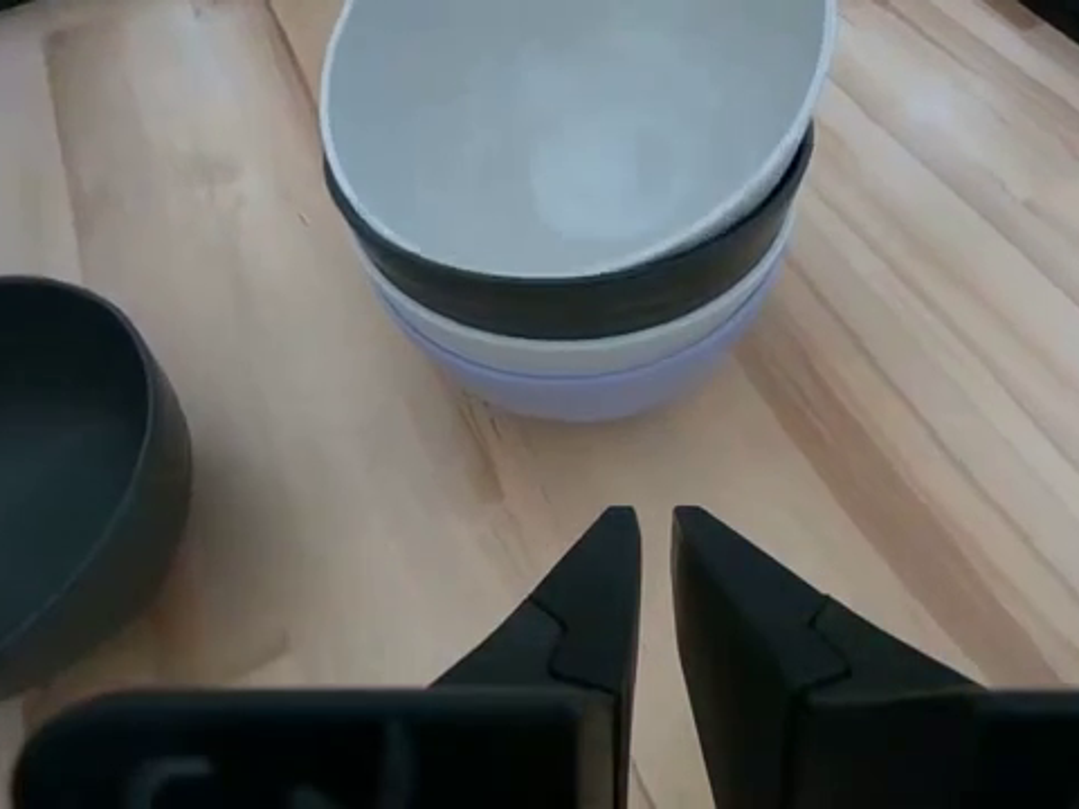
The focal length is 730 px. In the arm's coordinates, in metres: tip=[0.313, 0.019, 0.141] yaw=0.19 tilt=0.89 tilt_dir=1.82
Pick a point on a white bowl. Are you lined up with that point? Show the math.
White bowl: pixel (556, 113)
Where the gripper would land if it went straight down: (656, 698)
Offset right in the picture ≈ -0.030 m
Offset up in the picture ≈ 0.183 m
Picture right, in the arm's axes = (cos(yaw), sin(yaw)) = (cos(0.19), sin(0.19)) = (0.982, 0.189)
Picture up, in the arm's axes = (-sin(yaw), cos(yaw)) = (-0.189, 0.982)
Move = offset right × picture right + offset up × picture up = -0.030 × (0.982, 0.189) + 0.183 × (-0.189, 0.982) = (-0.064, 0.174) m
New position = tip + move = (0.313, 0.019) + (-0.064, 0.174) = (0.249, 0.193) m
Distance to move = √((-0.064)² + 0.174²) = 0.185 m
Lined up (within 0.02 m)? 0.185 ≥ 0.02, so no
